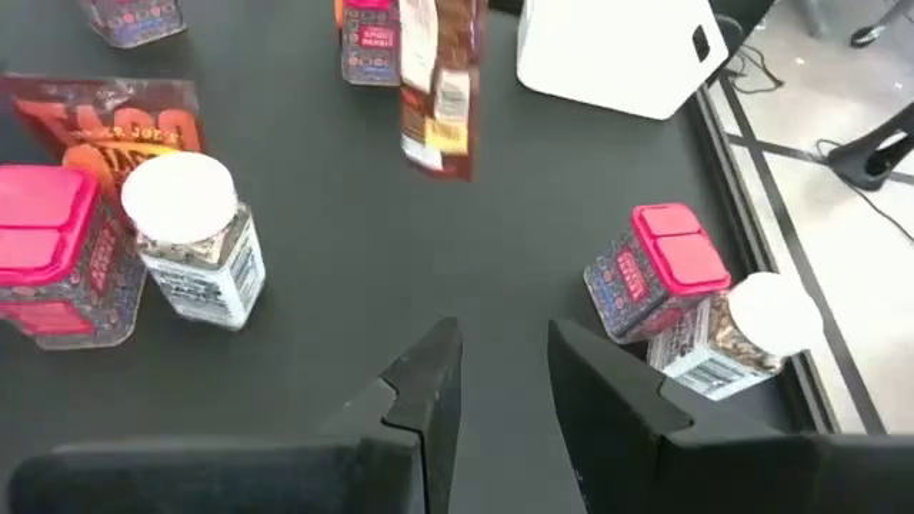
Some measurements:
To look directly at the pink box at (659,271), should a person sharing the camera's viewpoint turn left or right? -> right
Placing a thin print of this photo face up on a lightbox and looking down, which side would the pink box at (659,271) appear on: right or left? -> right
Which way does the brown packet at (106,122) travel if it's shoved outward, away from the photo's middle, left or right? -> left
